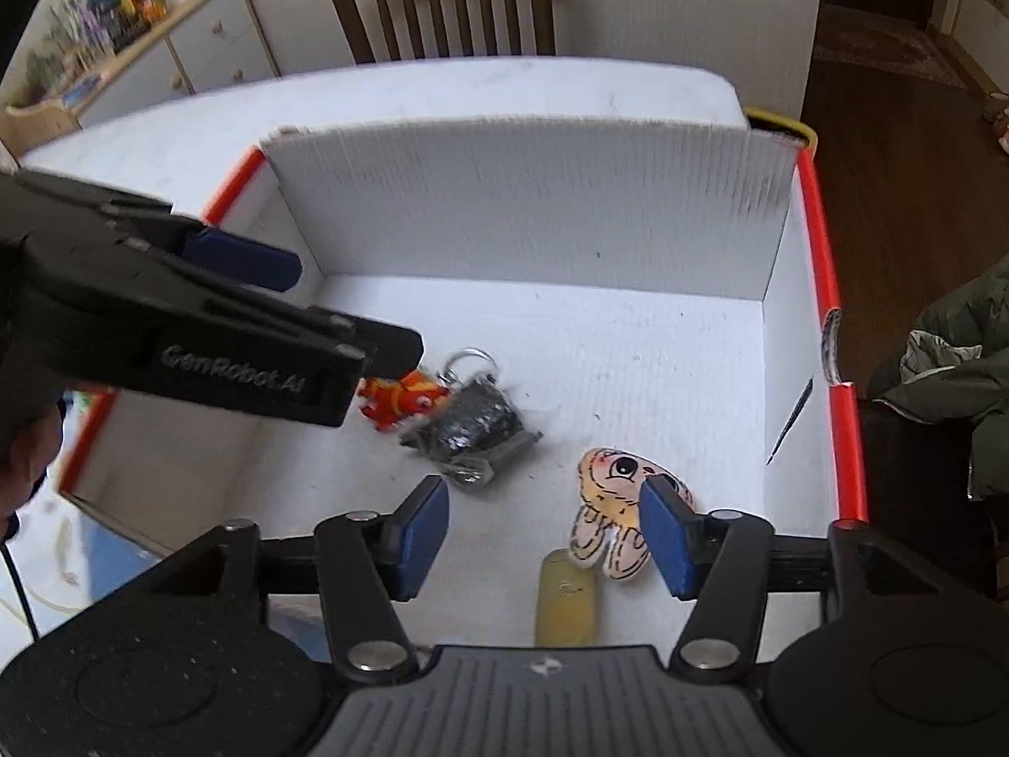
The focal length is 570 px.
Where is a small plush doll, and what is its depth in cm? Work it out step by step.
Location: (610, 475)
Edges: (604, 555), (647, 460)
Size in pixels = √((647 - 604)² + (555 - 460)²) = 104 px
Actual size ≈ 4.3 cm
Distance from the camera = focal length × actual size / size in pixels = 570 × 4.3 / 104 = 23.6 cm
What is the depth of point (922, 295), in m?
1.197
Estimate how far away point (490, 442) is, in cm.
24.9
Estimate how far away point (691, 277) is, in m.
0.298
